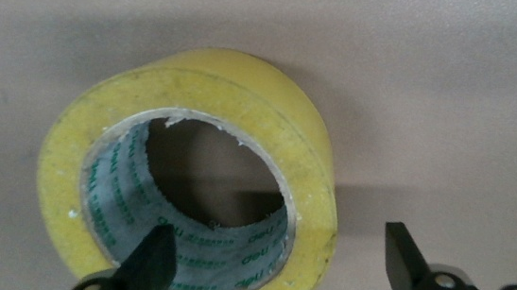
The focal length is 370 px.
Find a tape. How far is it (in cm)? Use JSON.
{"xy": [249, 273], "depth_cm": 14.7}
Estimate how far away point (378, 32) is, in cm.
15.1
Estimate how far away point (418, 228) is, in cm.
17.3
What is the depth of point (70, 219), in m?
0.132
